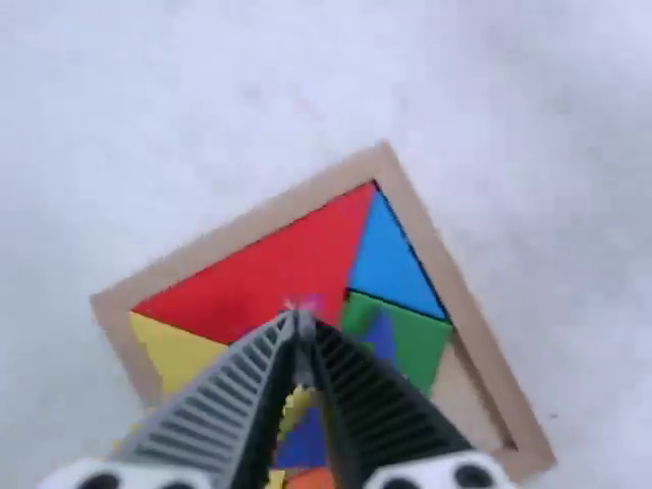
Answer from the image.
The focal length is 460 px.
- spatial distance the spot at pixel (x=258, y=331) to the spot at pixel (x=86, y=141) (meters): 0.101
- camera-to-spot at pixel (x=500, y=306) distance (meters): 0.158
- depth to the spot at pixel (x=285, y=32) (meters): 0.156
